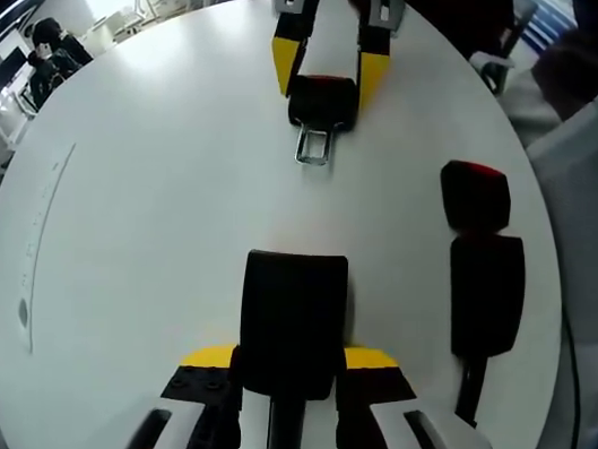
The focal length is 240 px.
Q: Tell me the depth offset from the surface at x=171, y=301 to the surface at x=105, y=166.
a) 0.025 m
b) 0.050 m
c) 0.101 m
A: b
Q: Can you tell me whether the surface at x=289, y=127 or the surface at x=431, y=274 is closer to the camera?
a) the surface at x=289, y=127
b) the surface at x=431, y=274
A: b
Q: Taking depth into account, what's the distance between the surface at x=171, y=301 and the surface at x=118, y=131?
a) 0.218 m
b) 0.478 m
c) 1.048 m
A: a
Q: what's the real distance the surface at x=366, y=371 to the surface at x=431, y=274
a) 0.051 m
b) 0.089 m
A: b
Q: What's the depth to the surface at x=118, y=131?
a) 0.209 m
b) 0.328 m
A: a
Q: Okay, how far behind the surface at x=366, y=371 does the surface at x=111, y=333 sit?
a) 0.057 m
b) 0.014 m
c) 0.028 m
d) 0.007 m
A: a
